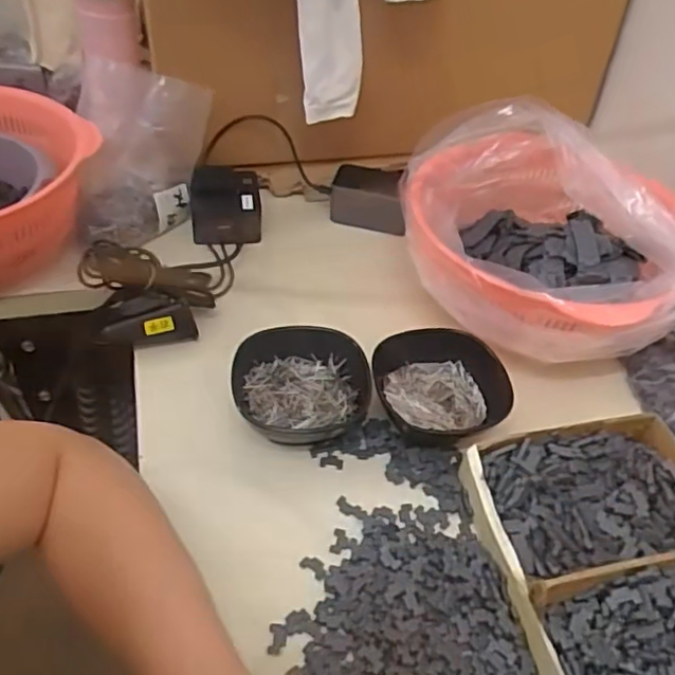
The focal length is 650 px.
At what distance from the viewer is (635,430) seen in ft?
1.681

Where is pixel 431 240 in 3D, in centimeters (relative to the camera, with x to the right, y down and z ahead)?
(7.7, -8.0, 53.9)

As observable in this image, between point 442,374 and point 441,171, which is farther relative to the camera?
point 441,171

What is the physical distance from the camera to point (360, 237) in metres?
0.725

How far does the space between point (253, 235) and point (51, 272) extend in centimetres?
19.8

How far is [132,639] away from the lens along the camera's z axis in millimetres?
341

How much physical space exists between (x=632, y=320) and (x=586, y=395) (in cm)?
11.9

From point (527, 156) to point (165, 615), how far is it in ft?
1.714

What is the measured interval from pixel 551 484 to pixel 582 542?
0.148 feet

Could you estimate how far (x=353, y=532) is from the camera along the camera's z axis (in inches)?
18.55

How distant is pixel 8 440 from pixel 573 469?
383 millimetres

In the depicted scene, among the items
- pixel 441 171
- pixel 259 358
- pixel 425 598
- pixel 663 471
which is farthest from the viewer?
pixel 441 171

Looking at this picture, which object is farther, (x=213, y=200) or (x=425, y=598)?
(x=213, y=200)

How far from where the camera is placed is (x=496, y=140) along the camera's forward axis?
25.06 inches

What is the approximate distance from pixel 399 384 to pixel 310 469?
10.2cm

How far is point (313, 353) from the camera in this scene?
1.816ft

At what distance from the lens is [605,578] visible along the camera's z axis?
0.404m

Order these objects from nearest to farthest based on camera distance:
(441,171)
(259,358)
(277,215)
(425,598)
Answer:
(425,598), (259,358), (441,171), (277,215)

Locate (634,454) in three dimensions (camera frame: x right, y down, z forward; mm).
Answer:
(223, 88, 490)

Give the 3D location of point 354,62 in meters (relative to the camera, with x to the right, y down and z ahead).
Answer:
(0.018, -0.275, 0.653)

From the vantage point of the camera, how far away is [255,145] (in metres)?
0.731

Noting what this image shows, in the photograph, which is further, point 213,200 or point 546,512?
point 213,200

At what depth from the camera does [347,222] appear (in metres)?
0.726
